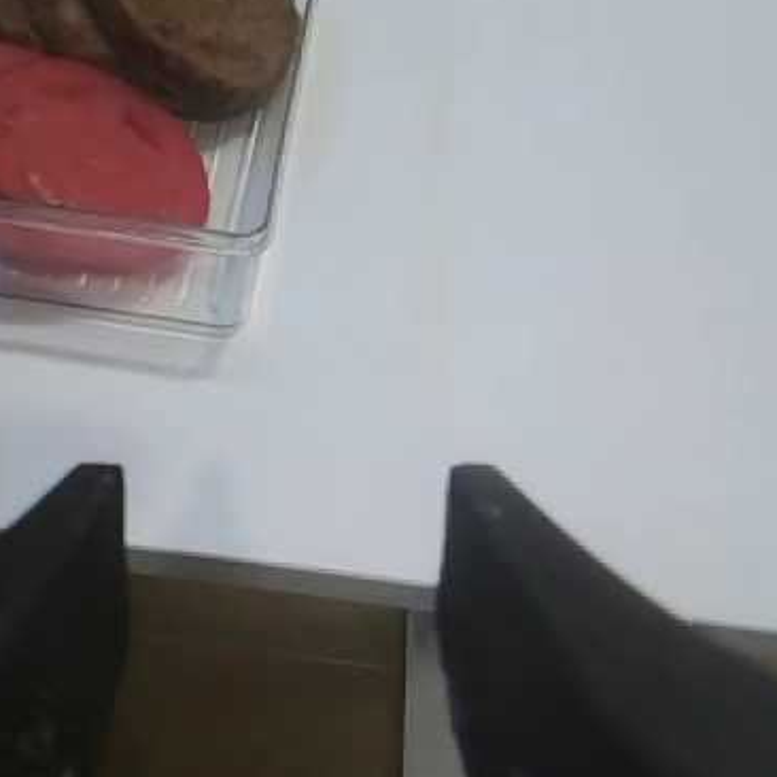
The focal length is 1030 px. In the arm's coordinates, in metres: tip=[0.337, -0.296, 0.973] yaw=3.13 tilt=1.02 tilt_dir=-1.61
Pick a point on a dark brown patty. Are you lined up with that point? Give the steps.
Dark brown patty: pixel (196, 13)
Going straight down, the gripper lands: below the picture
Offset right in the picture ≈ -0.027 m
Offset up in the picture ≈ 0.272 m
Picture right, in the arm's axes = (cos(yaw), sin(yaw)) = (cos(3.13), sin(3.13)) = (-1.000, 0.012)
Picture up, in the arm's axes = (-sin(yaw), cos(yaw)) = (-0.012, -1.000)
Move = offset right × picture right + offset up × picture up = -0.027 × (-1.000, 0.012) + 0.272 × (-0.012, -1.000) = (0.024, -0.272) m
Target = tip + move = (0.337, -0.296) + (0.024, -0.272) = (0.361, -0.568) m
Distance to move = √(0.024² + (-0.272)²) = 0.273 m
Lined up (within 0.02 m)? 0.273 ≥ 0.02, so no
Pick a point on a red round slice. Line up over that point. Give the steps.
Red round slice: pixel (64, 134)
Going straight down, the gripper lands: below the picture
Offset right in the picture ≈ -0.066 m
Offset up in the picture ≈ 0.207 m
Picture right, in the arm's axes = (cos(yaw), sin(yaw)) = (cos(3.13), sin(3.13)) = (-1.000, 0.012)
Picture up, in the arm's axes = (-sin(yaw), cos(yaw)) = (-0.012, -1.000)
Move = offset right × picture right + offset up × picture up = -0.066 × (-1.000, 0.012) + 0.207 × (-0.012, -1.000) = (0.064, -0.208) m
Target = tip + move = (0.337, -0.296) + (0.064, -0.208) = (0.401, -0.504) m
Distance to move = √(0.064² + (-0.208)²) = 0.218 m
Lined up to begin with (within 0.02 m)? 0.218 ≥ 0.02, so no
